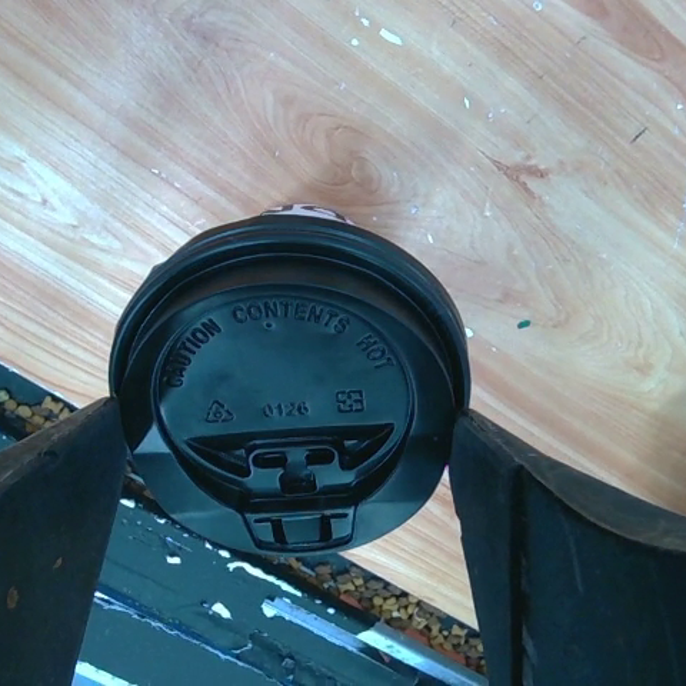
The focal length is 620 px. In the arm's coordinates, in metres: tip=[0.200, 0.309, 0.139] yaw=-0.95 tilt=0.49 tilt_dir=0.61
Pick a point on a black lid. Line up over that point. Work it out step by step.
Black lid: at (287, 360)
Spot straight below the gripper: (285, 413)
Gap right in the picture ~ 0.002 m
Gap up in the picture ~ 0.020 m
Picture right, in the arm's axes = (cos(yaw), sin(yaw)) = (cos(-0.95), sin(-0.95)) = (0.582, -0.813)
Picture up, in the arm's axes = (-sin(yaw), cos(yaw)) = (0.813, 0.582)
Move = gap right * picture right + gap up * picture up = 0.002 * (0.582, -0.813) + 0.020 * (0.813, 0.582) = (0.017, 0.010) m
Target = tip + move = (0.200, 0.309) + (0.017, 0.010) = (0.217, 0.319) m
Distance to move = sqrt(0.017**2 + 0.010**2) = 0.01972 m
Already lined up (within 0.02 m)? 0.01972 < 0.02, so yes
